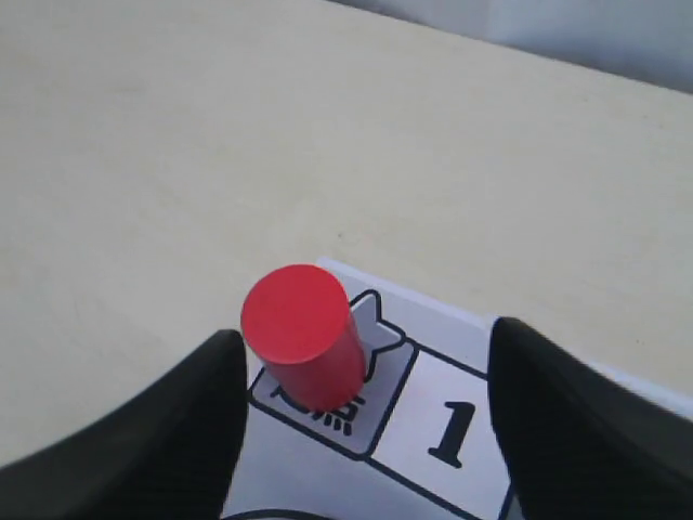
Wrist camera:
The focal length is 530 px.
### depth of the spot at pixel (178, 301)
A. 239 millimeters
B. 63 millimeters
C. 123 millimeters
A

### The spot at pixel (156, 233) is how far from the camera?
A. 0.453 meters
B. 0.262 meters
B

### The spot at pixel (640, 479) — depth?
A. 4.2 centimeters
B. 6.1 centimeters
B

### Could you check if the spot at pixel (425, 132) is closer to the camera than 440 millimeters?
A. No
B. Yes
B

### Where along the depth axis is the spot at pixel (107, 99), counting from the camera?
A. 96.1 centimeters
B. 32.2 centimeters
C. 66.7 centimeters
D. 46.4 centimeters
B

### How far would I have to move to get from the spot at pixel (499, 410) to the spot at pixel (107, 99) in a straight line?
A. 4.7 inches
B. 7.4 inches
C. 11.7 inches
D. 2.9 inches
C

